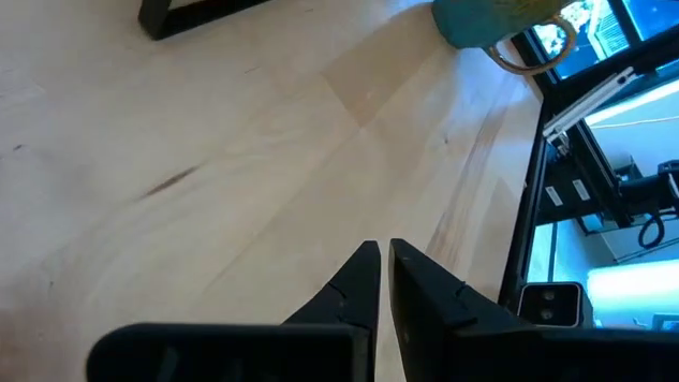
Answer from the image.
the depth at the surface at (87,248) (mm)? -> 122 millimetres or so.
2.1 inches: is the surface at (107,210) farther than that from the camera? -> Yes.
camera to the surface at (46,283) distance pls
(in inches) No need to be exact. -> About 4 inches from the camera.
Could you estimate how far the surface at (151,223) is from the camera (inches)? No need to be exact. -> Close to 5 inches.
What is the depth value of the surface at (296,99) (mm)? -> 208 millimetres from the camera.
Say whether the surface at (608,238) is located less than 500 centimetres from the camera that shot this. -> Yes.
